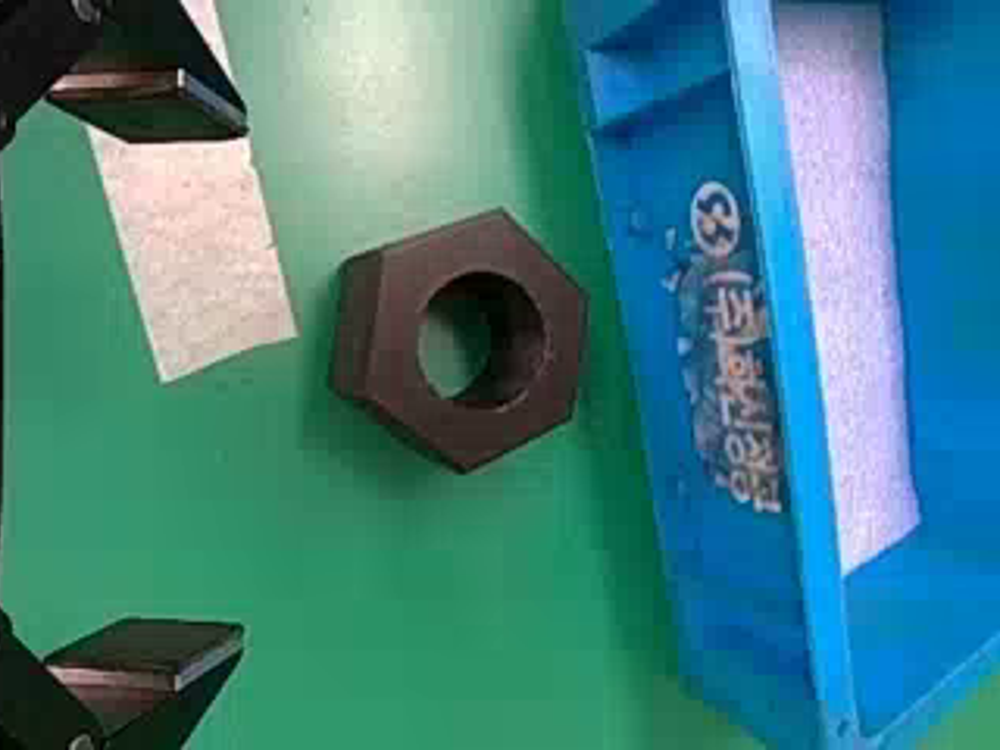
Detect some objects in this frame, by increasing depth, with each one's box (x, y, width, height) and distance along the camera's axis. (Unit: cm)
white paper towel: [91, 0, 206, 381], 24.1 cm
black hex nut: [331, 209, 257, 263], 26.1 cm
white paper towel: [775, 3, 144, 569], 37.4 cm

